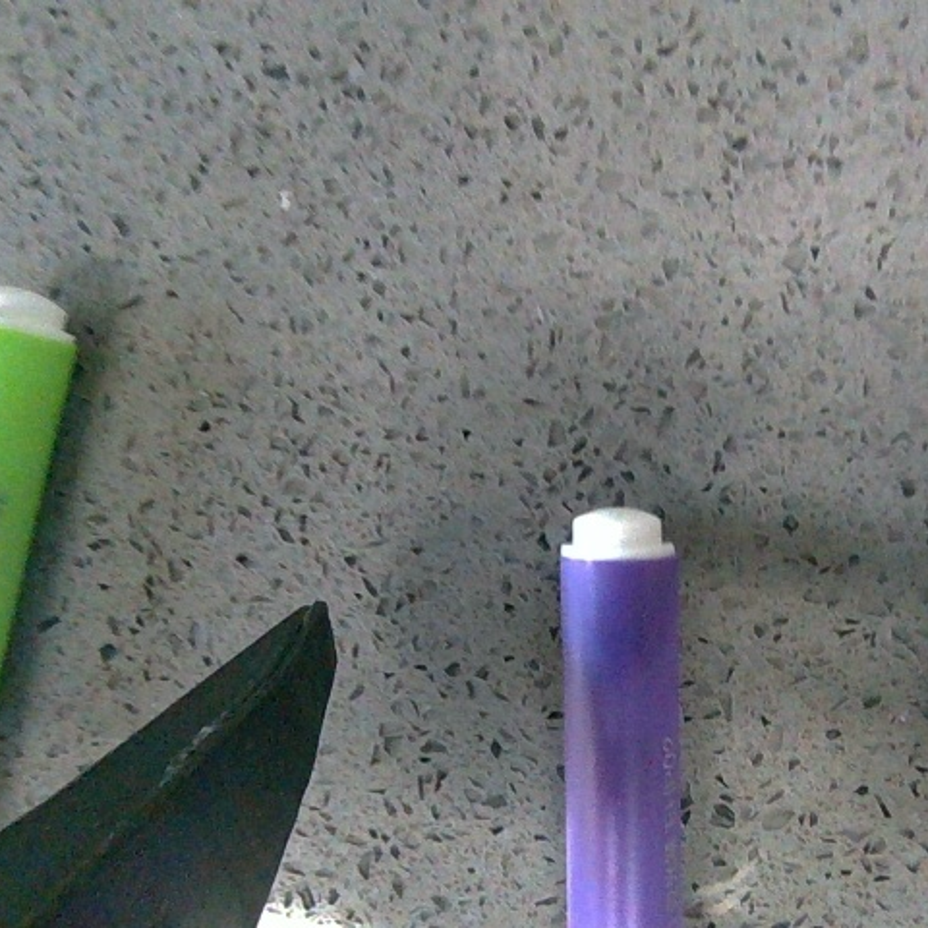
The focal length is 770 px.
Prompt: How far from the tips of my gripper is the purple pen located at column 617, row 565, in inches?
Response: 0.4 inches.

